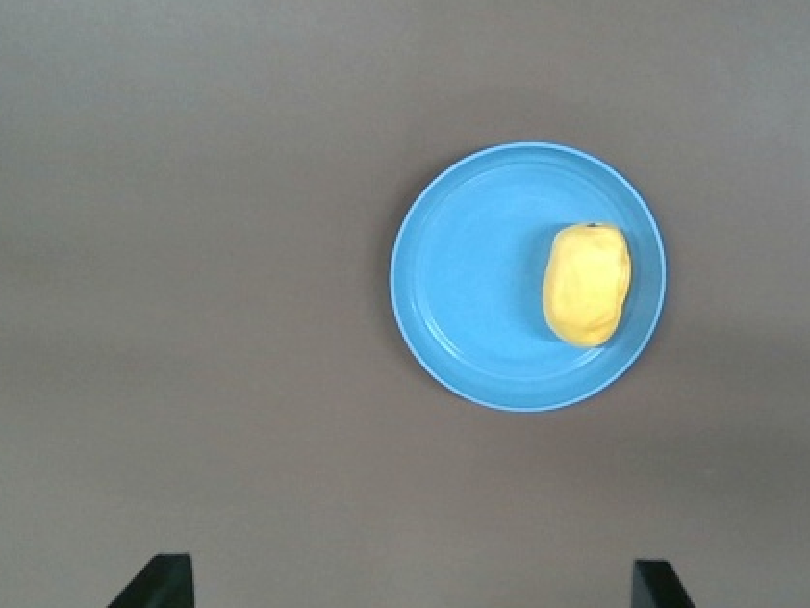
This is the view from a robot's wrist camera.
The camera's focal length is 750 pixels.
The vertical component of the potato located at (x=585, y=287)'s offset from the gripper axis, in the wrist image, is three centimetres up.
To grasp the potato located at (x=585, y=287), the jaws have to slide right.
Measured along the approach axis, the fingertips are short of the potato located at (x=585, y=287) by thirty-five centimetres.
